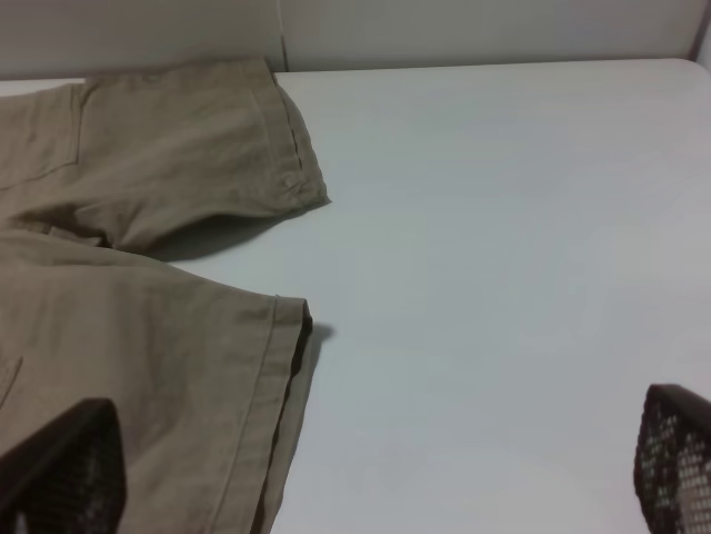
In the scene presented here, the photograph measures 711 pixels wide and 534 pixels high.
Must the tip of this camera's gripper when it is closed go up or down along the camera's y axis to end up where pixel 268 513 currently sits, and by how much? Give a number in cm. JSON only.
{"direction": "down", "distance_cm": 10.5}

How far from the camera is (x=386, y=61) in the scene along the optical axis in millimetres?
666

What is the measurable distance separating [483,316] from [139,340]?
0.23 meters

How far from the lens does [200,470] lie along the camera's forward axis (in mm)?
391

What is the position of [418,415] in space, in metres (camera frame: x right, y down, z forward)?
(0.040, 0.088, 0.410)

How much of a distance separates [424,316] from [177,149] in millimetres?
261

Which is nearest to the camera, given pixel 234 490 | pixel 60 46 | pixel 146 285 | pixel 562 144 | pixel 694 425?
pixel 694 425

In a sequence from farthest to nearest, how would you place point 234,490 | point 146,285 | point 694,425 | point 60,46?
point 60,46 > point 146,285 > point 234,490 > point 694,425

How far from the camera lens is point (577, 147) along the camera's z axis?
1.866 ft

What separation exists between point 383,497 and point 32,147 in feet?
1.46

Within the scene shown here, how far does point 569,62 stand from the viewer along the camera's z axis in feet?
2.15

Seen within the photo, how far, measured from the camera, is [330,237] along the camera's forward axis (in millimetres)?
511

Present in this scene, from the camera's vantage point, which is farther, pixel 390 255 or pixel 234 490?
pixel 390 255

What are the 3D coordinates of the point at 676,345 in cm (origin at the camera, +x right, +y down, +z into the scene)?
(21.0, 4.8, 43.8)

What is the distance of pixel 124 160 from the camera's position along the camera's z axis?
57.0cm

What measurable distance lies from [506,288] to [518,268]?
22mm

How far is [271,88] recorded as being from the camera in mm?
640

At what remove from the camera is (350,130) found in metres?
0.60

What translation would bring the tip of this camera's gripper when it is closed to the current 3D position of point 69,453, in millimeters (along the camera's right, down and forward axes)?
(-46, -4, -21)

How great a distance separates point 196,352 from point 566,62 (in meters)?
0.46

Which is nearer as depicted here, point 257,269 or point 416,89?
point 257,269

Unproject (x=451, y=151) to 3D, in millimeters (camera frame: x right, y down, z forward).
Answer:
(85, -102, 572)

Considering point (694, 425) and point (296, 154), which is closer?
point (694, 425)

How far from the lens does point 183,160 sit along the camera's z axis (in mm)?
555

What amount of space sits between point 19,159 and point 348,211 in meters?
0.30

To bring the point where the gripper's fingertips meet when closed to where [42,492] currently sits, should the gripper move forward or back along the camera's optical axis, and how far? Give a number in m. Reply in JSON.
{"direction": "back", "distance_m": 0.028}

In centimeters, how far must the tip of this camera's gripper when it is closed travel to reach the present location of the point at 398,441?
29.0
